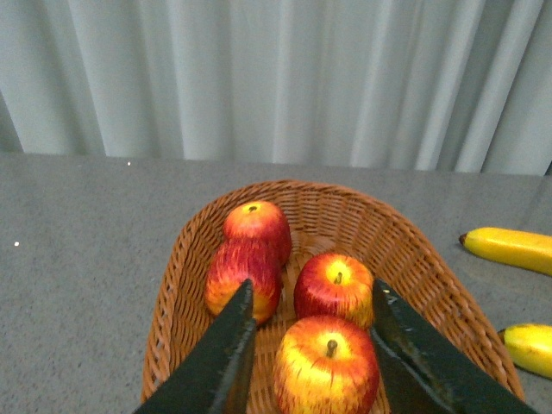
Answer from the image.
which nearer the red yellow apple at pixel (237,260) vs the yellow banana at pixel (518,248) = the red yellow apple
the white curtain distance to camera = 56.6 centimeters
